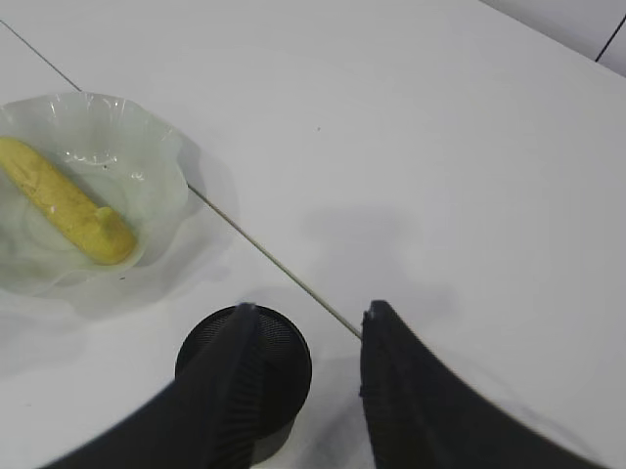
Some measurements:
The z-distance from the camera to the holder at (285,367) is 293 mm.
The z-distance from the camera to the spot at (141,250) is 382 mm.
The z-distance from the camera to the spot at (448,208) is 502 mm.
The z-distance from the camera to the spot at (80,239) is 390 mm.
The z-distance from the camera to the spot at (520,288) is 452 mm.
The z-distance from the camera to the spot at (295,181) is 502 mm.
